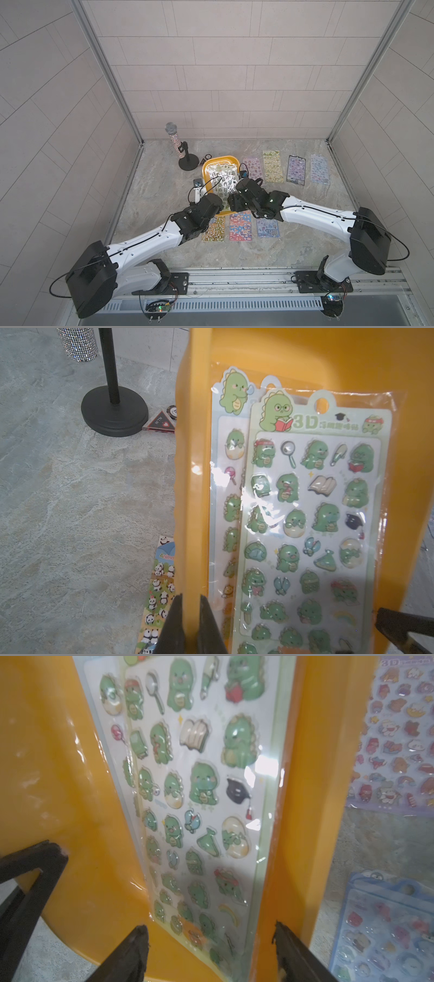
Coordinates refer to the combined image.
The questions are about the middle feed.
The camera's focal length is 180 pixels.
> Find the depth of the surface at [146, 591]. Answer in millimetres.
195
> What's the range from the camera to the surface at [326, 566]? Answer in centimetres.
14.1
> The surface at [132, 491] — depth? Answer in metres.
0.247
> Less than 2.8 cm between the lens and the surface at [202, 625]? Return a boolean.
false
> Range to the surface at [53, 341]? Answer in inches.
13.8
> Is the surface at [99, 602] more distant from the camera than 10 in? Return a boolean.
false
